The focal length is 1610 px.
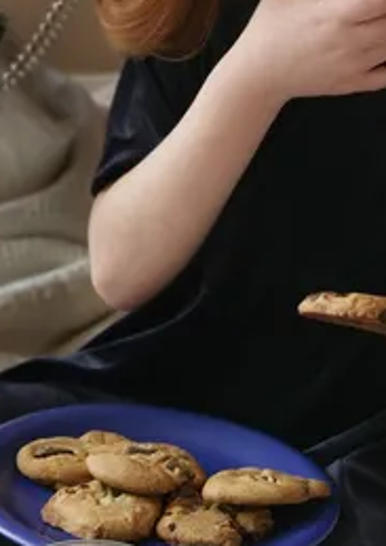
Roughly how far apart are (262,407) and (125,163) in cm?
17

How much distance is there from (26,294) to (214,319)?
0.41m

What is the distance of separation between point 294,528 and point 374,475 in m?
0.07

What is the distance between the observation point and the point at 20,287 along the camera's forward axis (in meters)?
1.34

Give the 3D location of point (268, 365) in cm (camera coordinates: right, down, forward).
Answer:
(5, 6, 96)

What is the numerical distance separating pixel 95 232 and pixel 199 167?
10 centimetres

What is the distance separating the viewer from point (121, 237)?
94 centimetres

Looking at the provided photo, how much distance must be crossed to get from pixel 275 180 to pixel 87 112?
567 mm

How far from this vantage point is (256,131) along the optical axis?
0.88m

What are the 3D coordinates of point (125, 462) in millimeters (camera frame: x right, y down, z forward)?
(-35, 98, 831)

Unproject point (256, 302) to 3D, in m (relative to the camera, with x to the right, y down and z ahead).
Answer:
(0.04, 0.02, 0.96)

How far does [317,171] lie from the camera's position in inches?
36.4

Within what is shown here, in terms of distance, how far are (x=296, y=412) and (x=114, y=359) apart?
12 centimetres

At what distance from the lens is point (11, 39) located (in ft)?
4.90

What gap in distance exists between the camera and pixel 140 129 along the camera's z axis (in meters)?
0.97

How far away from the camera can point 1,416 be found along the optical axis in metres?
0.94

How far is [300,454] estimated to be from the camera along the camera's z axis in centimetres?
90

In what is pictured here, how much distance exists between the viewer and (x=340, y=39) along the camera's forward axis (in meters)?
0.83
